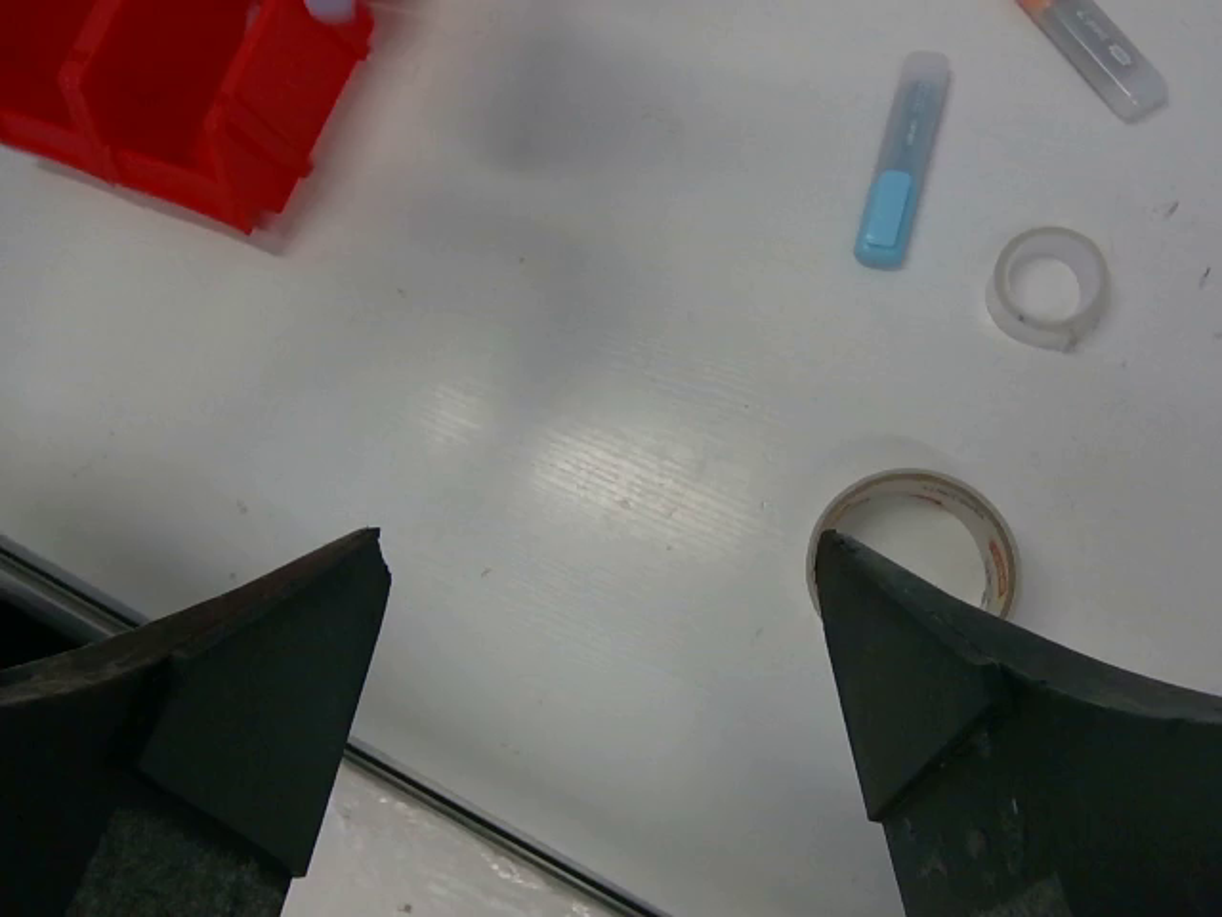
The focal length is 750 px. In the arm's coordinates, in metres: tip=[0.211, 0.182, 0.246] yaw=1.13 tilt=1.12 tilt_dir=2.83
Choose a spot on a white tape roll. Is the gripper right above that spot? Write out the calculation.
White tape roll: at (1066, 247)
Where the gripper would land: (742, 598)
Offset right in the picture ≈ 0.159 m
Offset up in the picture ≈ 0.160 m
Picture right, in the arm's axes = (cos(yaw), sin(yaw)) = (cos(1.13), sin(1.13)) = (0.427, 0.904)
Picture up, in the arm's axes = (-sin(yaw), cos(yaw)) = (-0.904, 0.427)
Move = offset right × picture right + offset up × picture up = 0.159 × (0.427, 0.904) + 0.160 × (-0.904, 0.427) = (-0.077, 0.212) m
Target = tip + move = (0.211, 0.182) + (-0.077, 0.212) = (0.134, 0.394) m
Distance to move = √((-0.077)² + 0.212²) = 0.226 m
Lined up (within 0.02 m)? 0.226 ≥ 0.02, so no
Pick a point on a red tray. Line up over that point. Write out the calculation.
Red tray: at (226, 86)
Where the gripper would land: (742, 598)
Offset right in the picture ≈ -0.264 m
Offset up in the picture ≈ 0.274 m
Picture right, in the arm's axes = (cos(yaw), sin(yaw)) = (cos(1.13), sin(1.13)) = (0.427, 0.904)
Picture up, in the arm's axes = (-sin(yaw), cos(yaw)) = (-0.904, 0.427)
Move = offset right × picture right + offset up × picture up = -0.264 × (0.427, 0.904) + 0.274 × (-0.904, 0.427) = (-0.360, -0.122) m
Target = tip + move = (0.211, 0.182) + (-0.360, -0.122) = (-0.149, 0.060) m
Distance to move = √((-0.360)² + (-0.122)²) = 0.380 m
Lined up before the move (within 0.02 m)? 0.380 ≥ 0.02, so no
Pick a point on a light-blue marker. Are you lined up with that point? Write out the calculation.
Light-blue marker: at (898, 186)
Where the gripper would land: (742, 598)
Offset right in the picture ≈ 0.087 m
Offset up in the picture ≈ 0.202 m
Picture right, in the arm's axes = (cos(yaw), sin(yaw)) = (cos(1.13), sin(1.13)) = (0.427, 0.904)
Picture up, in the arm's axes = (-sin(yaw), cos(yaw)) = (-0.904, 0.427)
Move = offset right × picture right + offset up × picture up = 0.087 × (0.427, 0.904) + 0.202 × (-0.904, 0.427) = (-0.145, 0.165) m
Target = tip + move = (0.211, 0.182) + (-0.145, 0.165) = (0.066, 0.347) m
Distance to move = √((-0.145)² + 0.165²) = 0.220 m
Lined up (within 0.02 m)? 0.220 ≥ 0.02, so no
